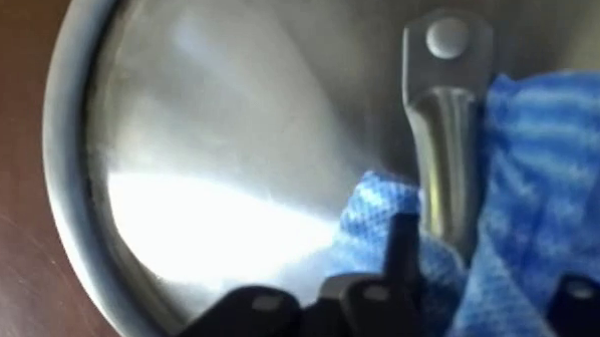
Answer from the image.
1. Estimate the distance that separates the surface at (310,164) and the surface at (250,116). (Unit: cm)
1.8 cm
2. What's the camera's distance to the surface at (292,75)?
A: 16.9 cm
B: 11.6 cm
A
3. The surface at (519,5) vs the surface at (471,306): is the first one nearer the camera?
A: Yes
B: No
B
4. So how far away from us is the surface at (310,164) in this picture?
A: 54.3 cm
B: 30.7 cm
C: 17.4 cm
C
